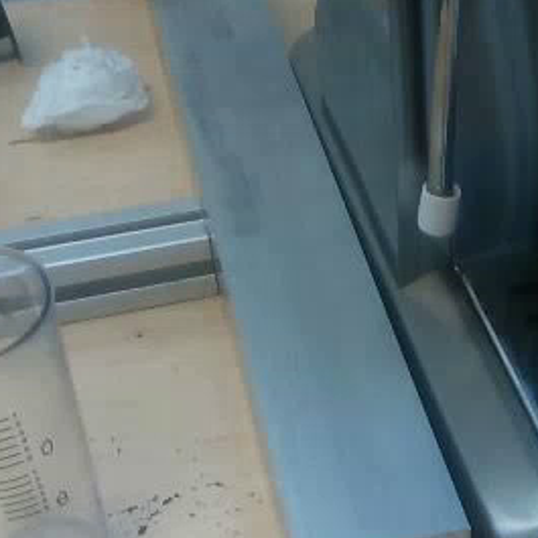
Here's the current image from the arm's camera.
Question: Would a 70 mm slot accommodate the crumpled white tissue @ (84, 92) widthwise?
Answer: Yes

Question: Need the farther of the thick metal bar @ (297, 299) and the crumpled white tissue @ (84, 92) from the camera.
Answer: The crumpled white tissue

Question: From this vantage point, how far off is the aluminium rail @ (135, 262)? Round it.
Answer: 48 cm

